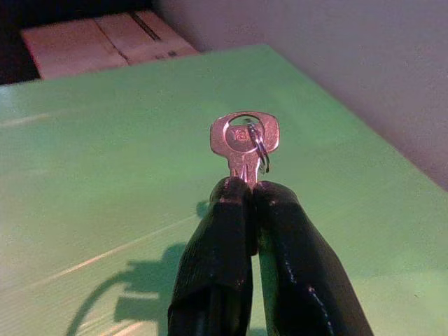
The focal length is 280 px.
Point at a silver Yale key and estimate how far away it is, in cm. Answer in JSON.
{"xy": [246, 145], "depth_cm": 10.7}
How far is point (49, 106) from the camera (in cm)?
32.2
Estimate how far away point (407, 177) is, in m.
0.326
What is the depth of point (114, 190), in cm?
26.0
